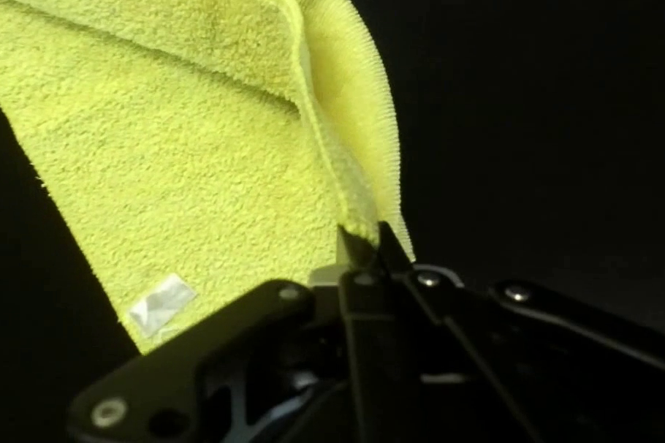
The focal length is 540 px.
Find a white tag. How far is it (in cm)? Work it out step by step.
Position in the image: (161, 304)
Endpoints: (137, 327), (184, 281)
Span in the image = sqrt((184 - 137)^2 + (327 - 281)^2) = 66 px
Physical span ≈ 3.5 cm
Distance from the camera = focal length * physical span / span in the image = 540 * 3.5 / 66 = 28.6 cm
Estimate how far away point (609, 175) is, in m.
0.272
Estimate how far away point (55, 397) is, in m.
0.303
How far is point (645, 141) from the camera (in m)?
0.269
